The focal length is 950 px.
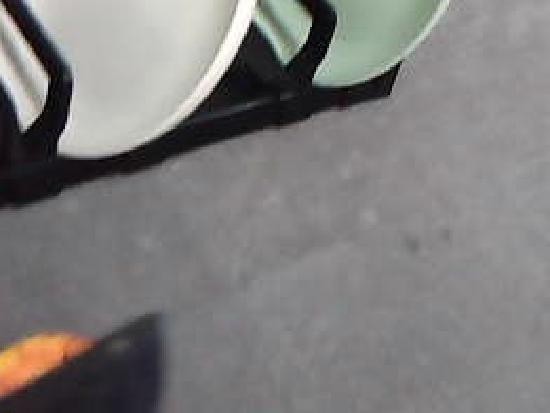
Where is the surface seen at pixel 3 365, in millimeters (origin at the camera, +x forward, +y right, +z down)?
(389, -100, 59)

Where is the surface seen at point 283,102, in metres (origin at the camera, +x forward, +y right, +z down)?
(0.578, 0.005, -0.063)

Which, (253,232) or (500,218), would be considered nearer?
(253,232)

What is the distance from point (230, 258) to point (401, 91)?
0.621ft

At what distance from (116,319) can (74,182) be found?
0.288 feet

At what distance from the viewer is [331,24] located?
0.554 meters

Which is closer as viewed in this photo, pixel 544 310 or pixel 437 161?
pixel 544 310

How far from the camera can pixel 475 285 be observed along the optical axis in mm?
538

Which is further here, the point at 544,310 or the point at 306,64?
the point at 306,64

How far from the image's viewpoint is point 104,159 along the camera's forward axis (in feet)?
1.749

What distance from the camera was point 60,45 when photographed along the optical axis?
1.767 ft

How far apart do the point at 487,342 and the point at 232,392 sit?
5.53 inches

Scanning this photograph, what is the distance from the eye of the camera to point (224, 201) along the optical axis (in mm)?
545

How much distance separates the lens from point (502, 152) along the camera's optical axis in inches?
24.30

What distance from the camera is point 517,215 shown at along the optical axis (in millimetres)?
581

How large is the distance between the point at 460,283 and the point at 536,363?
0.061 m

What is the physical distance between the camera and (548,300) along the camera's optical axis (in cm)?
54.2

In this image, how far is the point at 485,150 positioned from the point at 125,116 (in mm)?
241

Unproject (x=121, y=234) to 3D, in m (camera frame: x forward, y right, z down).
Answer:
(0.517, -0.078, 0.014)

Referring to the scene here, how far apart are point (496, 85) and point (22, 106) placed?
1.034 ft

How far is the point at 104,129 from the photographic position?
0.505 m
